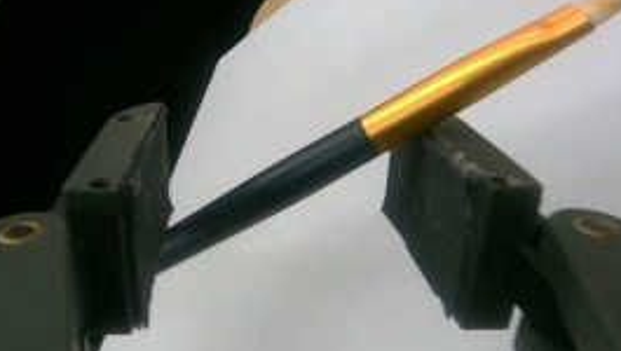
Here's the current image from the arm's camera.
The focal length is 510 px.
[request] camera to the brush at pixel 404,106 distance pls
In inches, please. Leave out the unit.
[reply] 3.4
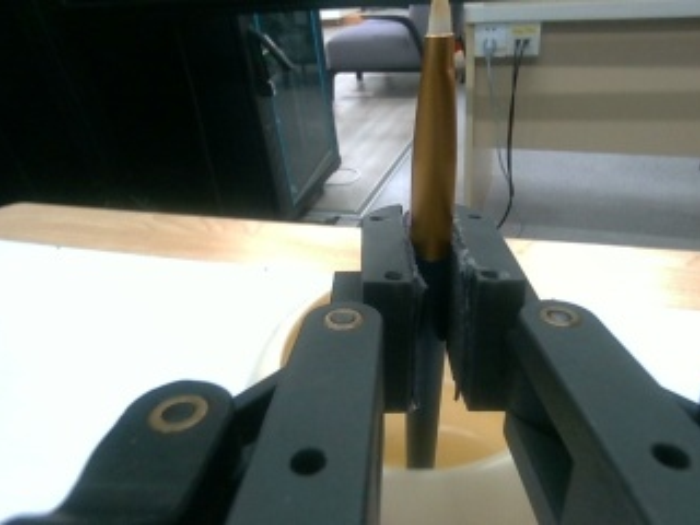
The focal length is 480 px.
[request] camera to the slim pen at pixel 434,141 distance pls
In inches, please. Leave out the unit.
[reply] 3.6
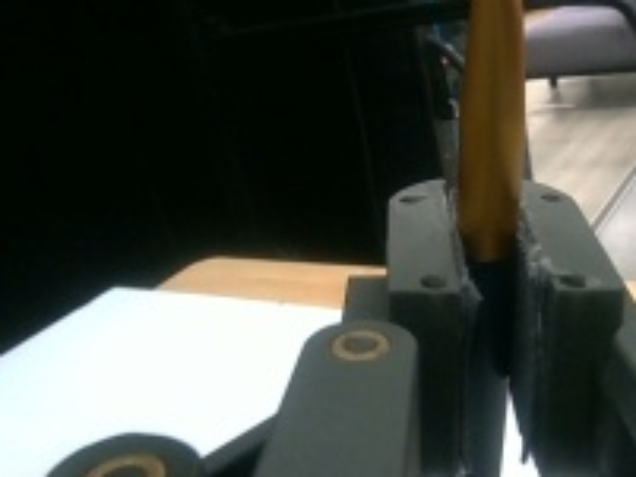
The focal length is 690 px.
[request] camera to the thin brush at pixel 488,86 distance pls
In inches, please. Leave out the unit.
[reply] 3.5
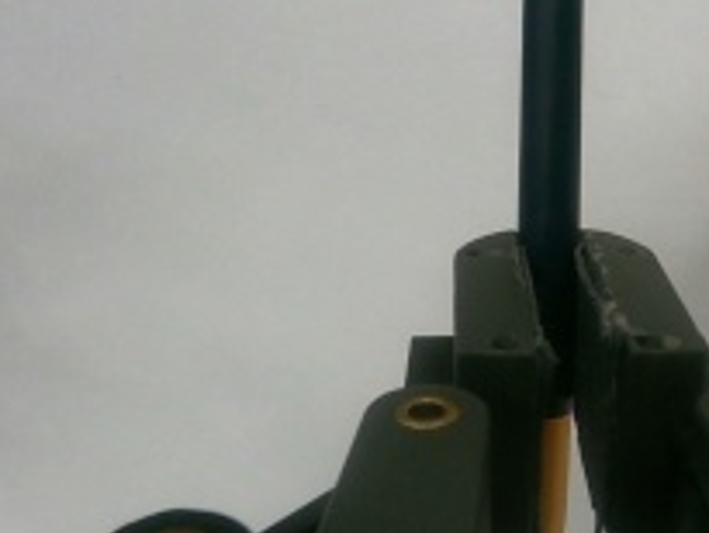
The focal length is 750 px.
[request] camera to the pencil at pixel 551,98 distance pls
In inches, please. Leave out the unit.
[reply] 3.5
